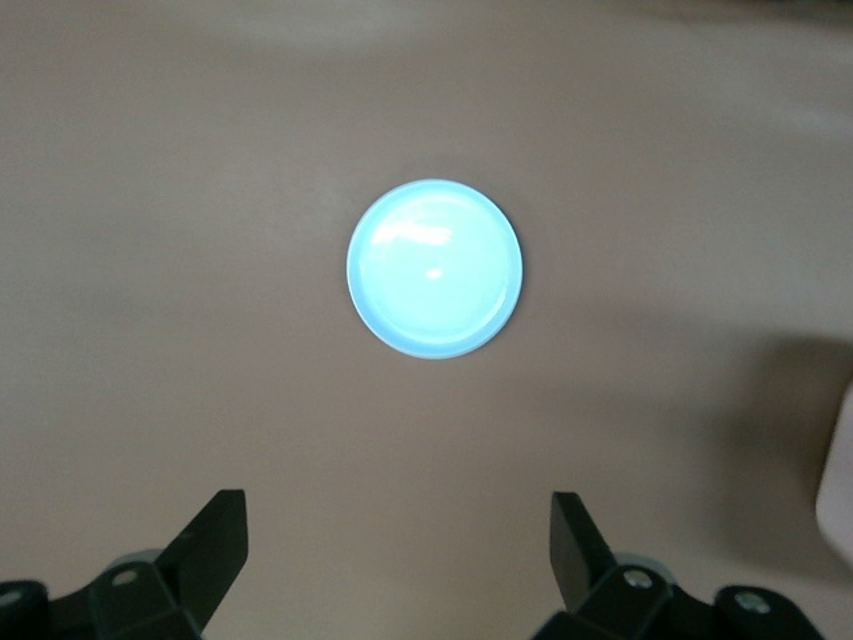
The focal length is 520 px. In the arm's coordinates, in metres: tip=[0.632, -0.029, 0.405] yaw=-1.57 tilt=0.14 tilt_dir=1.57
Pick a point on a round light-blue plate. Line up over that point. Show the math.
Round light-blue plate: pixel (435, 268)
Spot straight below the gripper: (471, 351)
Offset right in the image ≈ -0.039 m
Offset up in the image ≈ 0.088 m
Image right, in the arm's axes = (cos(yaw), sin(yaw)) = (cos(-1.57), sin(-1.57)) = (0.001, -1.000)
Image up, in the arm's axes = (-sin(yaw), cos(yaw)) = (1.000, 0.001)
Move = offset right × image right + offset up × image up = -0.039 × (0.001, -1.000) + 0.088 × (1.000, 0.001) = (0.088, 0.039) m
Goal = tip + move = (0.632, -0.029) + (0.088, 0.039) = (0.720, 0.010) m
Distance to move = √(0.088² + 0.039²) = 0.096 m
Lined up before moving (within 0.02 m)? 0.096 ≥ 0.02, so no
